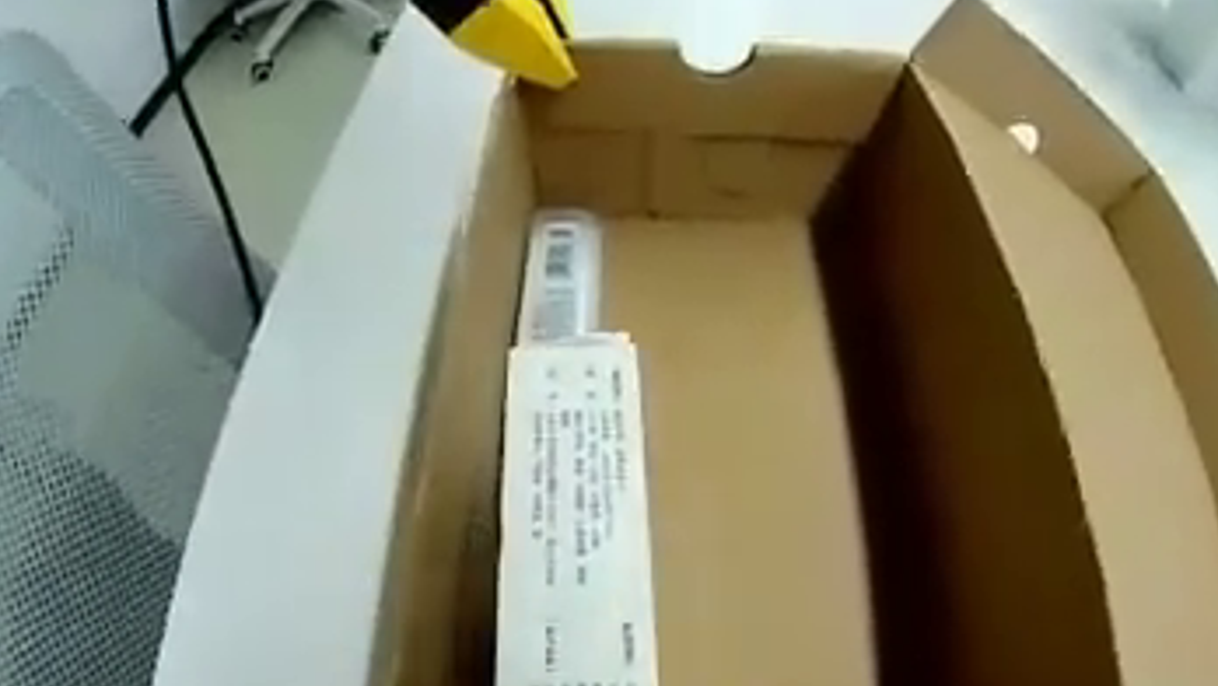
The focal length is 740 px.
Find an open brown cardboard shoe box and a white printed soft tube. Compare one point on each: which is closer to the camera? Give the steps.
Open brown cardboard shoe box: at (1048, 432), depth ≈ 16.0 cm
White printed soft tube: at (575, 558), depth ≈ 13.1 cm
Depths: 13.1 < 16.0
Closer to the camera: white printed soft tube
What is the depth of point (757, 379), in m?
0.270
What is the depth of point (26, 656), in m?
0.205
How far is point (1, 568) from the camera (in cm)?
20.5
